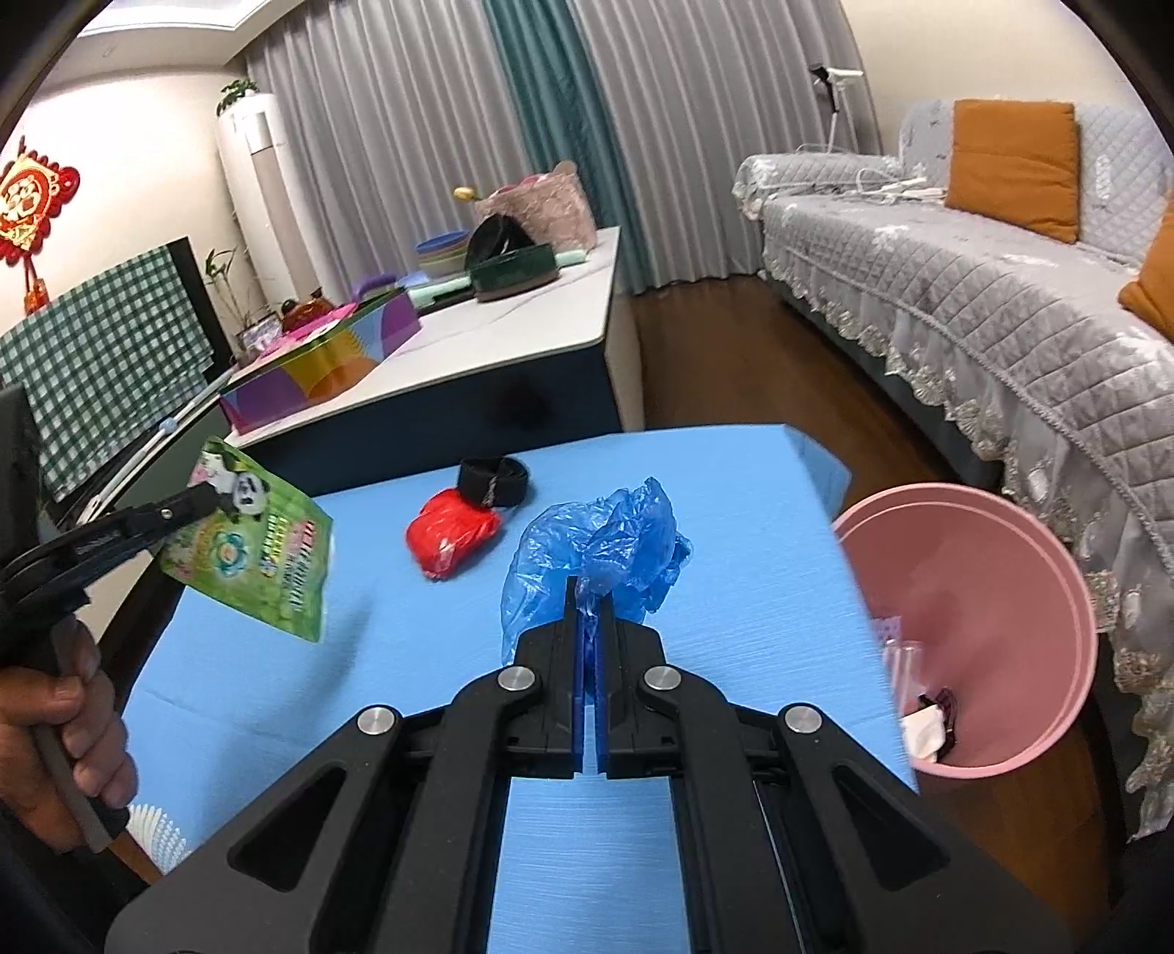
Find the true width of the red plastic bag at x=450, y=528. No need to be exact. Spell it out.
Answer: Six centimetres
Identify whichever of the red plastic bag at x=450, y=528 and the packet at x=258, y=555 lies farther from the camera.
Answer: The red plastic bag
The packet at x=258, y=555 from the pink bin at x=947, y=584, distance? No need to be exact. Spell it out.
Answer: Fifty-five centimetres
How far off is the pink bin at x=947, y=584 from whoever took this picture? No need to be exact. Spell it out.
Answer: Thirty-two centimetres
